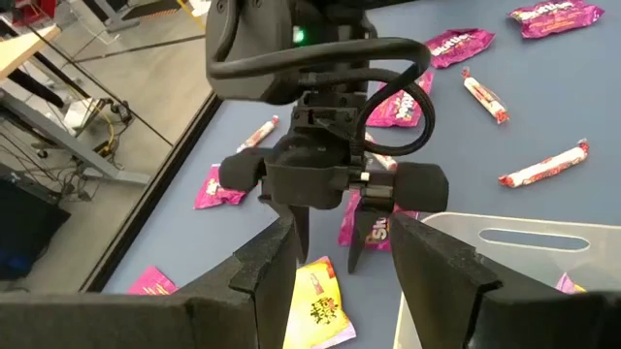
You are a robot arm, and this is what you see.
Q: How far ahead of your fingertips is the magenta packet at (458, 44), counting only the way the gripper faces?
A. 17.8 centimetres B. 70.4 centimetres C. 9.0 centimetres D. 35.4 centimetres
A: D
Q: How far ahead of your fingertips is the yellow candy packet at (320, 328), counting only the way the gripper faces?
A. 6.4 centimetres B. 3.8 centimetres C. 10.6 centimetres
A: C
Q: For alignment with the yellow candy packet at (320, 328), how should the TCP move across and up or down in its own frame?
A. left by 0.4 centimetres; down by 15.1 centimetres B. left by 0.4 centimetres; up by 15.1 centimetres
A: A
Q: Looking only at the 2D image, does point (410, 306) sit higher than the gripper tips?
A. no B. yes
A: A
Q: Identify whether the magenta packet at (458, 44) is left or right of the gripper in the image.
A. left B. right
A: B
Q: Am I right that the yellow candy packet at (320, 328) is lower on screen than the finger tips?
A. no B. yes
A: B
